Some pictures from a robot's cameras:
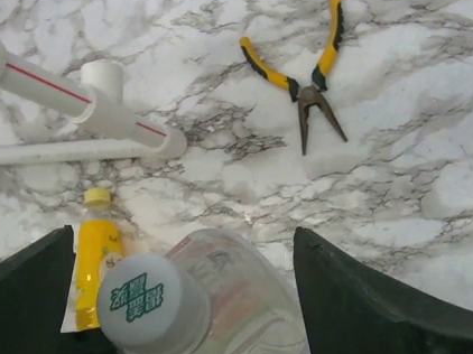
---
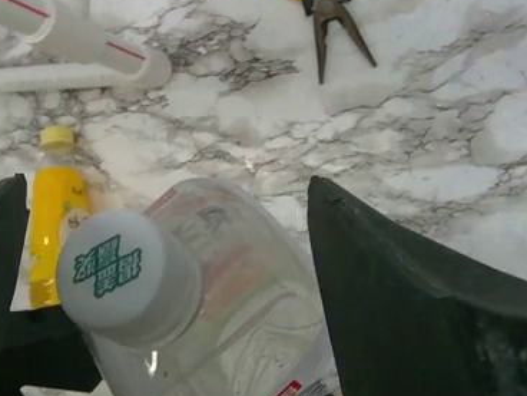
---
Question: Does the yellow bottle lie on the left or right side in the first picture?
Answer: left

